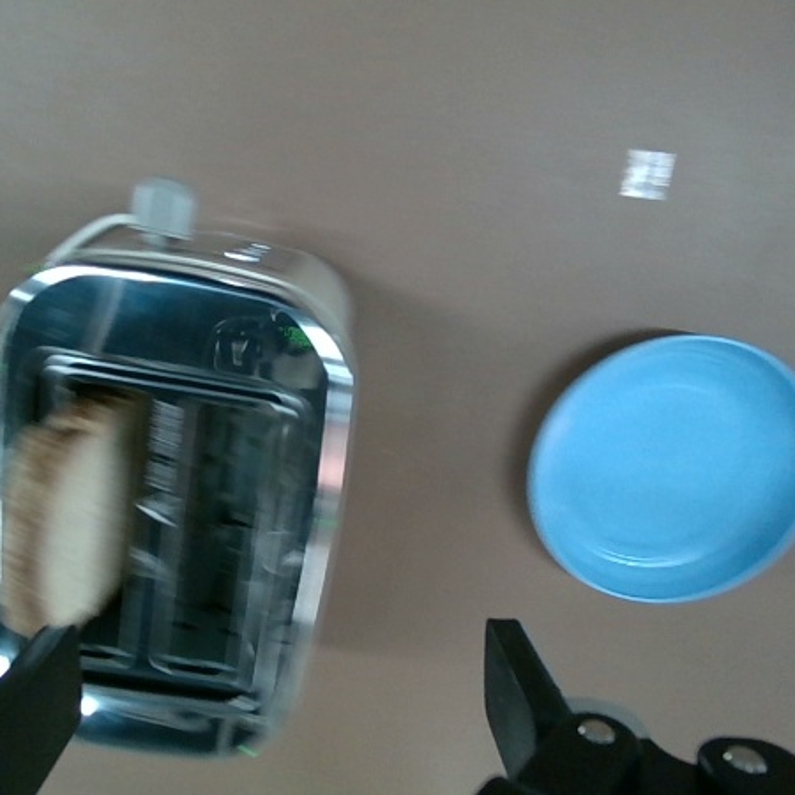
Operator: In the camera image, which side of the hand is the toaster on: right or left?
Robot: left
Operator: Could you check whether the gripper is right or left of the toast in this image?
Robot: right
